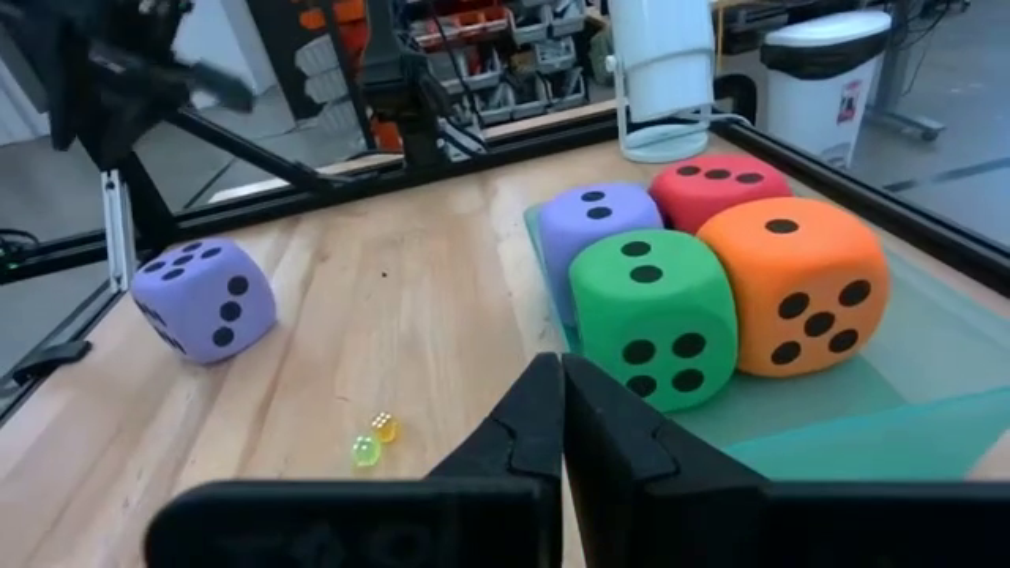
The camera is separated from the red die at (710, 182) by 34 centimetres.
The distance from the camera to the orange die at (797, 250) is 26 centimetres.
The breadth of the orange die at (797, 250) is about 8 centimetres.
